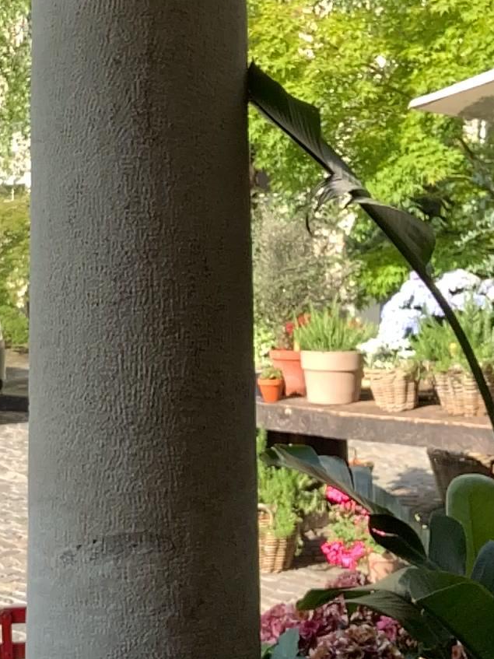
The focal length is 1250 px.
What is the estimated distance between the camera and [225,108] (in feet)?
6.31

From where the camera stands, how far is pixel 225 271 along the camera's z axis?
193 centimetres

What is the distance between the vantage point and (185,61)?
187 cm

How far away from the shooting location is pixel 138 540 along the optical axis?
6.15ft

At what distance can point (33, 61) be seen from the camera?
1918mm

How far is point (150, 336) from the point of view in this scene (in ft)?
6.11

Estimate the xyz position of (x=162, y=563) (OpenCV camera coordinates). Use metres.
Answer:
(-0.13, 0.35, 1.88)

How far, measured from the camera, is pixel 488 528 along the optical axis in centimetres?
216

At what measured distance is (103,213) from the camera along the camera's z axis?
1.85 m

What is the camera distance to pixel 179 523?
1.89 meters

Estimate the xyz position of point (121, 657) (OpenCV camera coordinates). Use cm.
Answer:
(-19, 49, 188)
